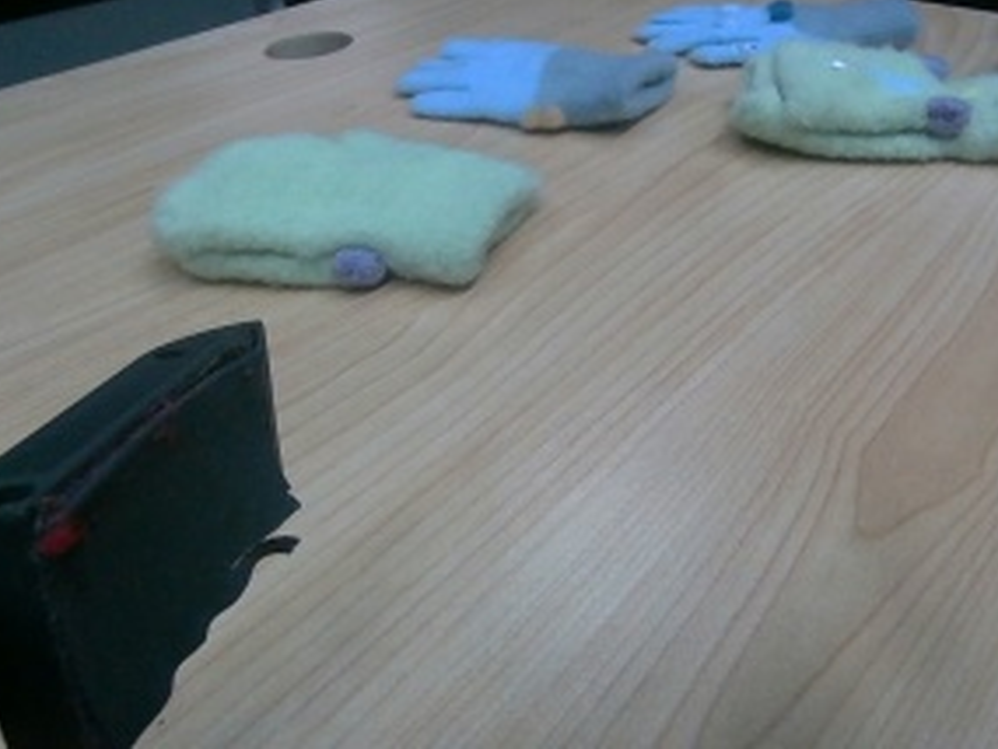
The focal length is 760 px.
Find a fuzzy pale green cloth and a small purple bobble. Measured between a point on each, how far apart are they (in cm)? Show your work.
Fuzzy pale green cloth: at (299, 197), depth ≈ 23.6 cm
Small purple bobble: at (358, 267), depth ≈ 22.3 cm
Gap across the image ≈ 3.2 cm
Depth gap = 23.6 - 22.3 = 1.3 cm
Straight-line distance = √(gap across the image² + depth gap²) = √(3.2² + 1.3²) = 3.5 cm
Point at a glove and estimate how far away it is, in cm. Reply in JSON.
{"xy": [530, 85], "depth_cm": 32.7}
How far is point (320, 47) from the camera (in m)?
0.427
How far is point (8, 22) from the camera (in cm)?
139.8
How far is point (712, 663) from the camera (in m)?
0.132
